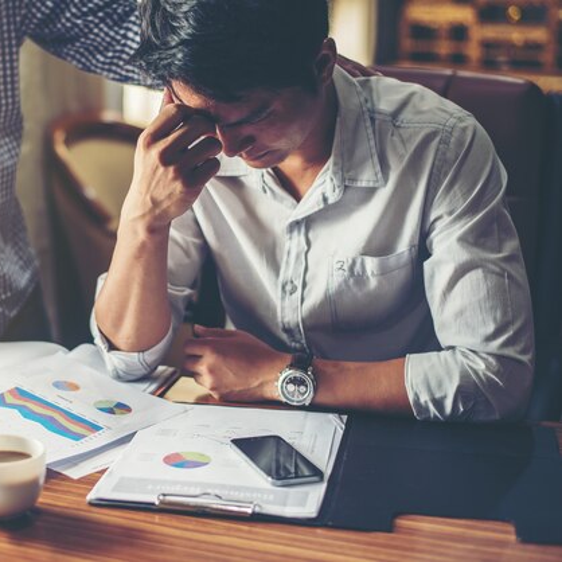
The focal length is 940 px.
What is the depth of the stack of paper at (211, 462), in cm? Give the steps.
Opposite edges: (116, 457), (331, 473)
Physical span parallel to the image plane ≈ 25.4 cm
Span in pixels = sqrt((331 - 116)^2 + (473 - 457)^2) = 216 px
Distance = focal length * physical span / span in pixels = 940 * 25.4 / 216 = 110.5 cm
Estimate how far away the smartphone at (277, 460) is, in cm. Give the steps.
Opposite edges: (231, 440), (323, 479)
Physical span parallel to the image plane ≈ 11.7 cm
Span in pixels = sqrt((323 - 231)^2 + (479 - 440)^2) = 100 px
Distance = focal length * physical span / span in pixels = 940 * 11.7 / 100 = 110.0 cm
